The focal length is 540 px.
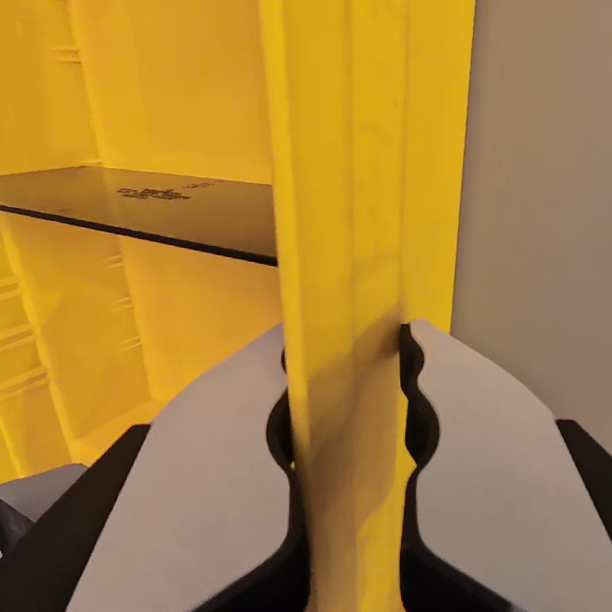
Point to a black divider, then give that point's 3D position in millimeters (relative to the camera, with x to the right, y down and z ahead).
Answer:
(108, 203), at (-62, -31, 188)

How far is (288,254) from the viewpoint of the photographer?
9.7 centimetres

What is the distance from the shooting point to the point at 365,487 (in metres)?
0.136

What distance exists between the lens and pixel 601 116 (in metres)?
0.141

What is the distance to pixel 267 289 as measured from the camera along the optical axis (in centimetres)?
22.0

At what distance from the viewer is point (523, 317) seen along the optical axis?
6.70 inches

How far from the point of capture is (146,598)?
0.215ft

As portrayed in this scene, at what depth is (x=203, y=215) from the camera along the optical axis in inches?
6.60

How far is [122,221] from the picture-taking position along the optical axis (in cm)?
16.8
